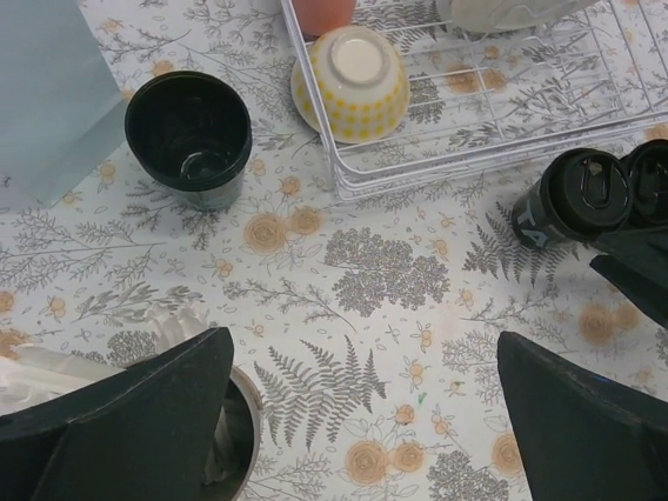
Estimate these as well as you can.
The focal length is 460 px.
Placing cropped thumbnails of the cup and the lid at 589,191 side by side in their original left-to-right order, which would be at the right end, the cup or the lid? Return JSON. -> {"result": "the lid"}
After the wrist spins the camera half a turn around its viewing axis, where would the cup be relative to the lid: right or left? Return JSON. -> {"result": "right"}
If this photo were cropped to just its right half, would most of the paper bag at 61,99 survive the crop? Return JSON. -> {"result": "no"}
